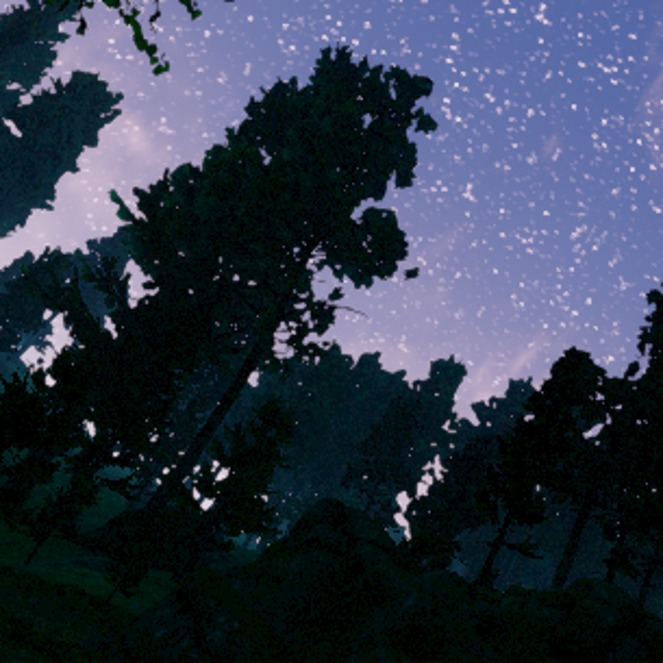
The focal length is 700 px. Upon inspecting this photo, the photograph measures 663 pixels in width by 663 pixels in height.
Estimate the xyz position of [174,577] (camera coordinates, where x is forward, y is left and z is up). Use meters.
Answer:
(52.66, 11.74, -18.89)

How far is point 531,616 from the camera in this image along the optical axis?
88.9ft

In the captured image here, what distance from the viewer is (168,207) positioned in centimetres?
7680

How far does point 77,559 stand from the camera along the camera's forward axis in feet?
163

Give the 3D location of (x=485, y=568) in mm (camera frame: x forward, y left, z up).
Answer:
(37076, -8698, -13290)

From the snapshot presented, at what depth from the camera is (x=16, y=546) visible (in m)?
52.3

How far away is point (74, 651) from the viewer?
967 inches

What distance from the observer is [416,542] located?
48.1 meters

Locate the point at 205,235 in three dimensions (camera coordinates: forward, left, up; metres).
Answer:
(72.49, 12.23, 9.20)

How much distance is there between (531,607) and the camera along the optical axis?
28407mm

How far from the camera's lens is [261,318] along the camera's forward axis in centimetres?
6256

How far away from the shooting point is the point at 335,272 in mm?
74009
